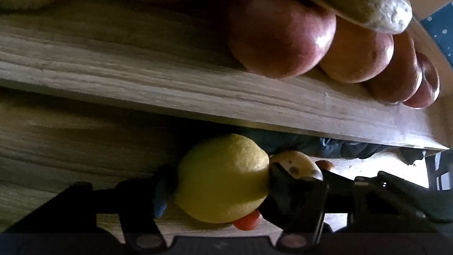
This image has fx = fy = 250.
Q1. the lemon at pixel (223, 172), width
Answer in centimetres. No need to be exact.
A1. ~5 centimetres

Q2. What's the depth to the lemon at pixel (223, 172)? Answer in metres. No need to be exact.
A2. ~0.13 metres

